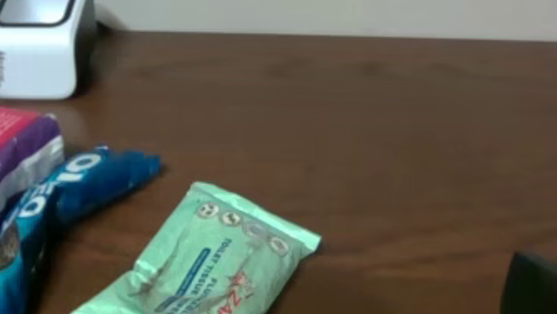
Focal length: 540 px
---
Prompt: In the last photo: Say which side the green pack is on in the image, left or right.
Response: left

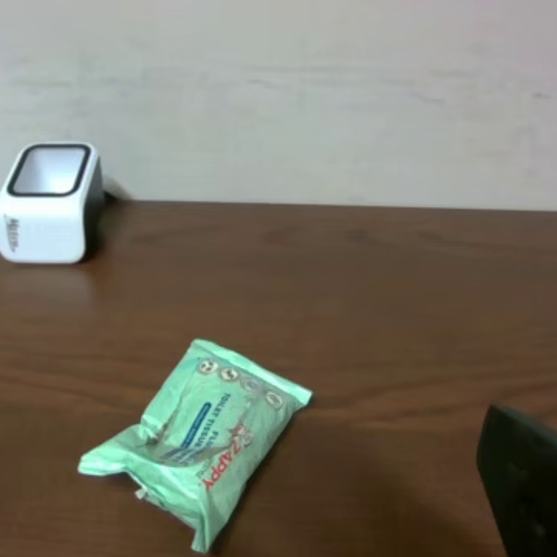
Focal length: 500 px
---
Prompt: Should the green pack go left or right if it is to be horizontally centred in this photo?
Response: right

